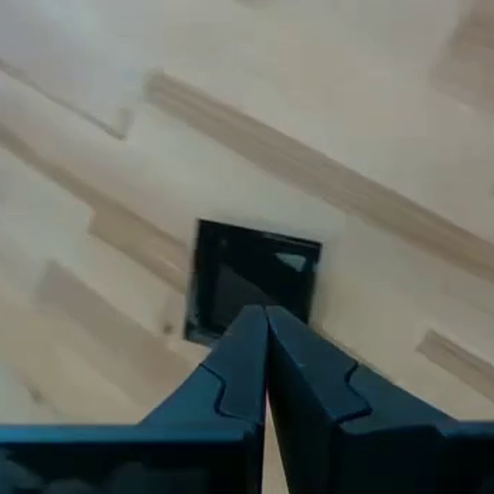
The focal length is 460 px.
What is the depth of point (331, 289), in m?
0.215
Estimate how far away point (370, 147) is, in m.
0.202
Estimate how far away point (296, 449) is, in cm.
8.0
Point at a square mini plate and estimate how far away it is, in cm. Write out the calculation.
Pixel: (255, 266)
Edges: (191, 279), (310, 300)
Apparent span = √((310 − 191)² + (300 − 279)²) = 121 px
Physical span ≈ 6.3 cm
Depth = focal length × physical span / apparent span = 460 × 6.3 / 121 = 24.0 cm
